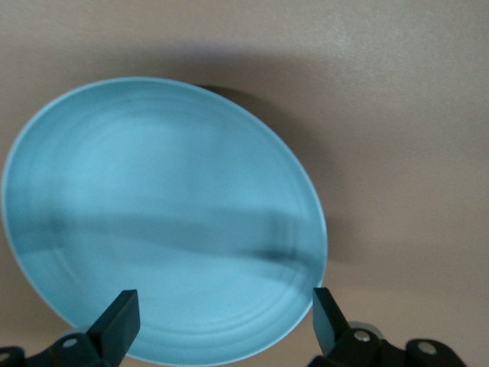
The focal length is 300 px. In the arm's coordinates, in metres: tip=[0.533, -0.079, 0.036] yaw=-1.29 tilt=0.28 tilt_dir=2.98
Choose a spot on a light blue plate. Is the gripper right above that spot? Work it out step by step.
Light blue plate: pixel (147, 185)
Going straight down, the gripper lands at: (235, 256)
Error right in the picture ≈ -0.055 m
Error up in the picture ≈ 0.049 m
Picture right, in the arm's axes = (cos(yaw), sin(yaw)) = (cos(-1.29), sin(-1.29)) = (0.277, -0.961)
Picture up, in the arm's axes = (-sin(yaw), cos(yaw)) = (0.961, 0.277)
Move = error right * picture right + error up * picture up = -0.055 * (0.277, -0.961) + 0.049 * (0.961, 0.277) = (0.032, 0.066) m
Goal = tip + move = (0.533, -0.079) + (0.032, 0.066) = (0.565, -0.013) m
Distance to move = sqrt(0.032^2 + 0.066^2) = 0.073 m
Lined up (within 0.02 m)? 0.073 >= 0.02, so no
